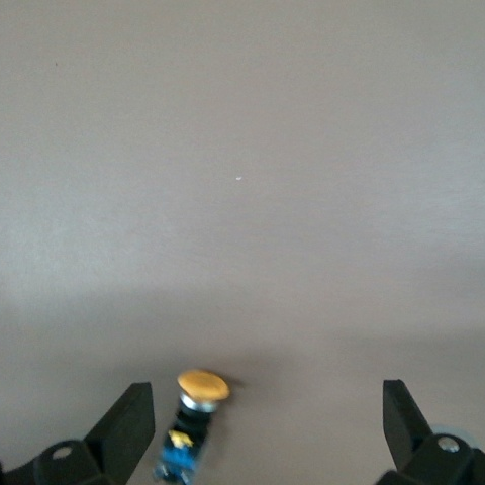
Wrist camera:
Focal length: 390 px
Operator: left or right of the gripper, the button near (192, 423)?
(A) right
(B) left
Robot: (B) left
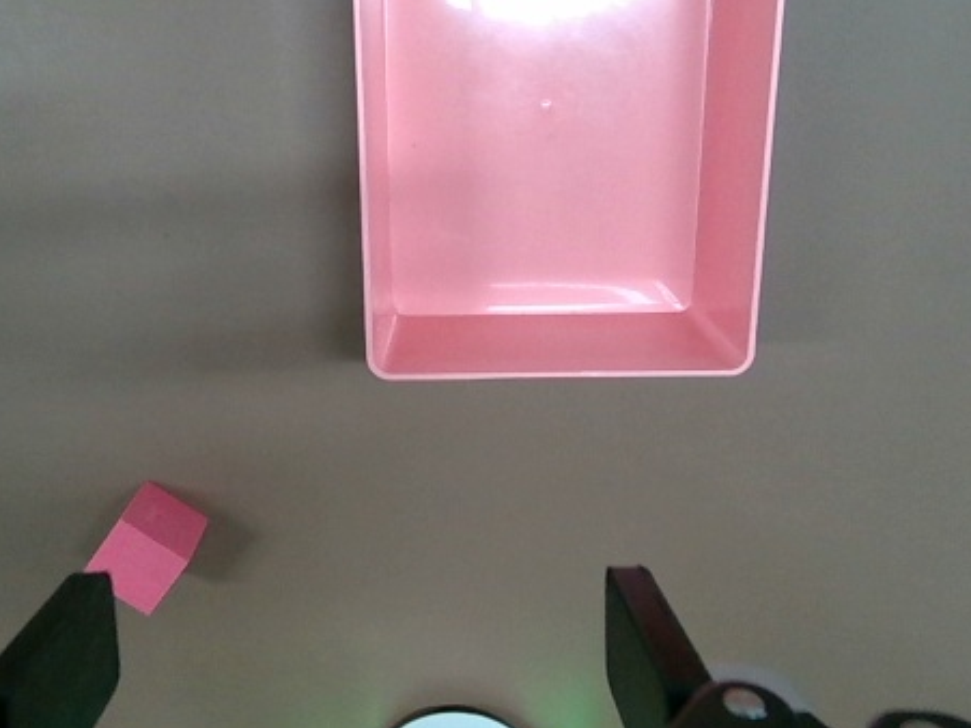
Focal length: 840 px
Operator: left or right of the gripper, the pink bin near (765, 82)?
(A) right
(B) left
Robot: (A) right
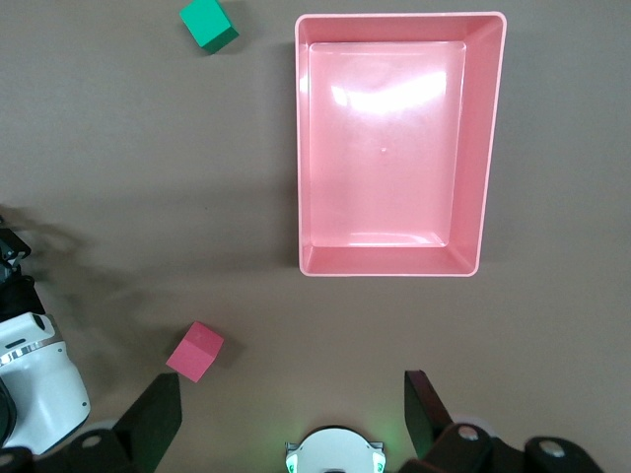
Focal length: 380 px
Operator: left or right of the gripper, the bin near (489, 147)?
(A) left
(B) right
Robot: (B) right
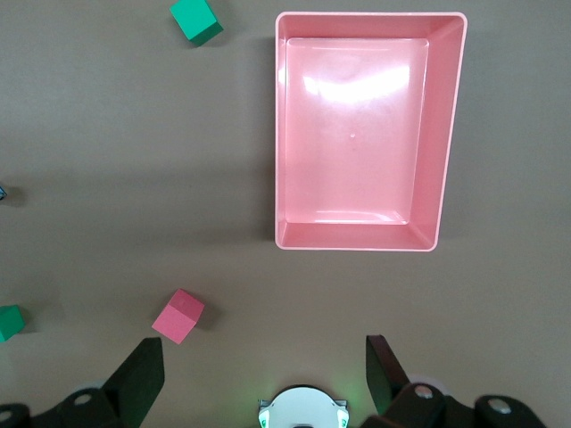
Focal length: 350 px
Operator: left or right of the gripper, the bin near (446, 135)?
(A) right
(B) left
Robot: (A) right
